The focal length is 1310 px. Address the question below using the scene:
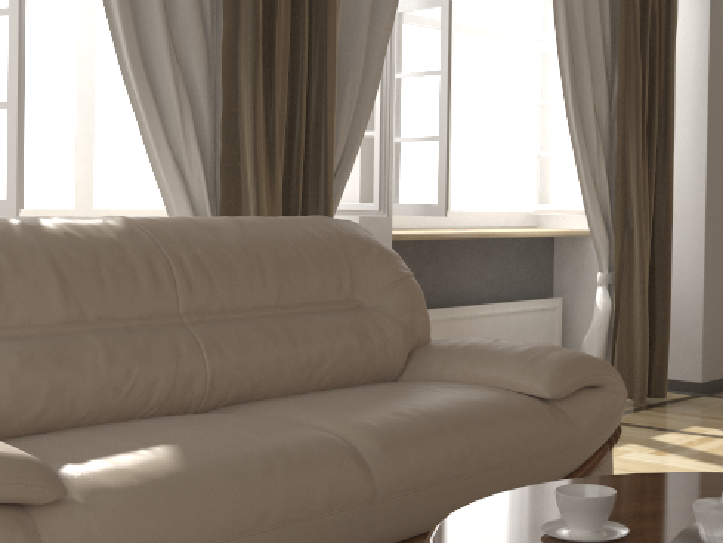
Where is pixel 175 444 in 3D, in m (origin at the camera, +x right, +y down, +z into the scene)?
(-0.35, 0.33, 2.57)

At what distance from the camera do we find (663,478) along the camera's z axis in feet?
8.70

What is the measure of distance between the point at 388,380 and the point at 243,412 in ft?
2.14

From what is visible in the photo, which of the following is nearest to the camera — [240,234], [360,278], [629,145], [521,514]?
[521,514]

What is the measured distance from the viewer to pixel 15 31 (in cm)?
387

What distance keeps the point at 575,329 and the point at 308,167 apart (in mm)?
2842

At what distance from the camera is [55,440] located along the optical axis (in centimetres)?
263

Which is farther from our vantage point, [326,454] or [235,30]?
[235,30]

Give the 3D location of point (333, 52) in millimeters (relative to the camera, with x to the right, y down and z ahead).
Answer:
(-93, -742, 4458)

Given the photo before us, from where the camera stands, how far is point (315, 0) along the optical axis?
14.6ft

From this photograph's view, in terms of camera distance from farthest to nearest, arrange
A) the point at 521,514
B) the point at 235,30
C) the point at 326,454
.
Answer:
1. the point at 235,30
2. the point at 326,454
3. the point at 521,514

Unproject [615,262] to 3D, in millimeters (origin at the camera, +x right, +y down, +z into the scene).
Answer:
(1171, -40, 5964)

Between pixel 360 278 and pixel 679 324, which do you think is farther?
pixel 679 324

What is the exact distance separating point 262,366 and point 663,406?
10.8 ft

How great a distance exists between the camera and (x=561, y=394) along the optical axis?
333 centimetres

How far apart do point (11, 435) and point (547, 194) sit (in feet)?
15.1

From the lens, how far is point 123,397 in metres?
2.94

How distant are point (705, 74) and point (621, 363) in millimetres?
1519

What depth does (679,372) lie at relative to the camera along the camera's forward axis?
21.3 feet

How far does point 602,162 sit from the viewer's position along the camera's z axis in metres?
5.92

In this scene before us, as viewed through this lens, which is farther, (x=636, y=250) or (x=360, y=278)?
(x=636, y=250)

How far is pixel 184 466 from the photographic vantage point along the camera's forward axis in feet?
8.12

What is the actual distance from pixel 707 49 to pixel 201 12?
3.09m
